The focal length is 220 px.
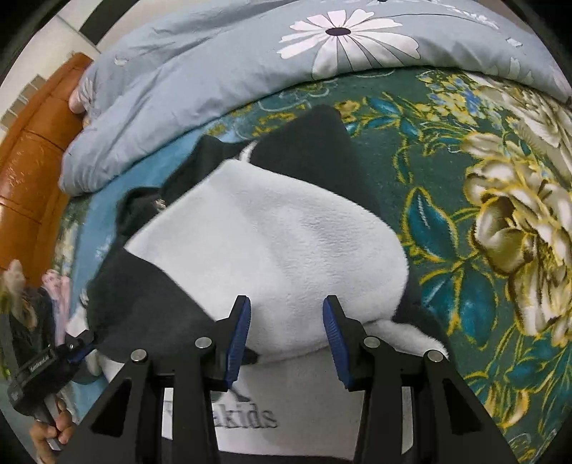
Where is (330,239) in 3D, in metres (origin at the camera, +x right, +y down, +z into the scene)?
(0.024, -0.003, 0.120)

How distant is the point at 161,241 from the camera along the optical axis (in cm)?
18.4

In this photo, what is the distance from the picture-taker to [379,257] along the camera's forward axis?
4.29 inches

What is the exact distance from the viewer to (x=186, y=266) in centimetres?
16.9

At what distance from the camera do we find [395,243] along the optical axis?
10.9cm

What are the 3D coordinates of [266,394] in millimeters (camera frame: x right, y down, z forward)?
(-14, 108, 133)

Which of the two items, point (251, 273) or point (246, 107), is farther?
point (246, 107)

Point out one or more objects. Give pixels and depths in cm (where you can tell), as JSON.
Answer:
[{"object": "orange headboard", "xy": [32, 161]}, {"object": "black-and-white fleece jacket", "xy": [272, 232], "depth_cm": 13.8}, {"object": "light blue floral duvet", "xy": [222, 71], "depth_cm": 25.8}]

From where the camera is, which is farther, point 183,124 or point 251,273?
point 183,124

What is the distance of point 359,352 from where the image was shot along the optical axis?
0.074 metres

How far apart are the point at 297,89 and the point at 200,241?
222 millimetres

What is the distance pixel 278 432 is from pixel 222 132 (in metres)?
0.329

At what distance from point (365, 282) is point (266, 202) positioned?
0.078 meters

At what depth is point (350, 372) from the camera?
6.7 centimetres

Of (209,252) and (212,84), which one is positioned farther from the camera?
(212,84)

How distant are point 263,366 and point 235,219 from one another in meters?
0.108

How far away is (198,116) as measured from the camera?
0.277 m

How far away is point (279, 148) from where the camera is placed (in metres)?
0.154
